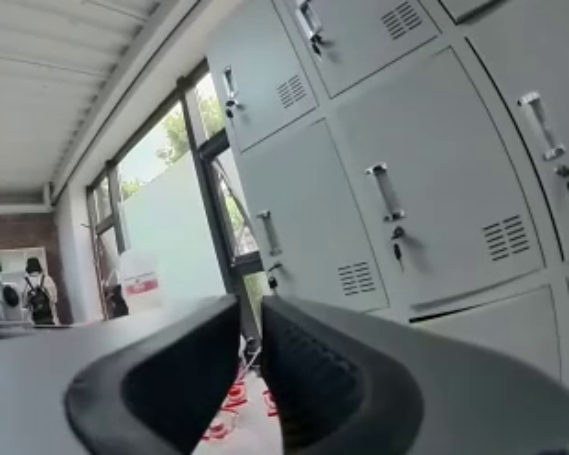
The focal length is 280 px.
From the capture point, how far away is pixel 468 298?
0.470 meters

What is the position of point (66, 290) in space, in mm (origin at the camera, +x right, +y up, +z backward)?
(-3362, -1168, -3681)

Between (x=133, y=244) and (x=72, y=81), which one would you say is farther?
(x=133, y=244)

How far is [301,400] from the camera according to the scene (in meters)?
0.094

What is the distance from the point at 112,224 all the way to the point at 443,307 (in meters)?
3.501

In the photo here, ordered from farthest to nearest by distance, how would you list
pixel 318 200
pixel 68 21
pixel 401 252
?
pixel 68 21
pixel 318 200
pixel 401 252

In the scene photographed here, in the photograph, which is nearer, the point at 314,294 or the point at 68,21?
the point at 314,294

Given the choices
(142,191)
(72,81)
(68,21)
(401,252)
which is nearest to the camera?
(401,252)

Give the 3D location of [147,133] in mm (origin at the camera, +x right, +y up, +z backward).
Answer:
(-1390, 928, -2481)

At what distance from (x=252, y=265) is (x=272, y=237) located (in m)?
1.125

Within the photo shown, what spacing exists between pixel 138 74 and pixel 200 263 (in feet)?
5.417

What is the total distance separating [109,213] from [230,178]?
2.169m

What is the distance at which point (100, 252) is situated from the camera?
337.5 centimetres

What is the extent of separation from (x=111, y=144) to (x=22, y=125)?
3.355ft

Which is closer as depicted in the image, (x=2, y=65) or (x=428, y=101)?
(x=428, y=101)

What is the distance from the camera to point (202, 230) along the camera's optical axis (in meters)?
2.142

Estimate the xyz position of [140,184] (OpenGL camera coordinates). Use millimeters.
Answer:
(-1533, 419, -2690)

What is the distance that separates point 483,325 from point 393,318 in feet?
0.554

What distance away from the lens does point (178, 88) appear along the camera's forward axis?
199.3 centimetres

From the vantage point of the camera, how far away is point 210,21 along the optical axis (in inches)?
57.17

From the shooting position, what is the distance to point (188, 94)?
1.977 m

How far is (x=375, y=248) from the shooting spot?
1.840 ft

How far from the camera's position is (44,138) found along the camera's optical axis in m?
2.412
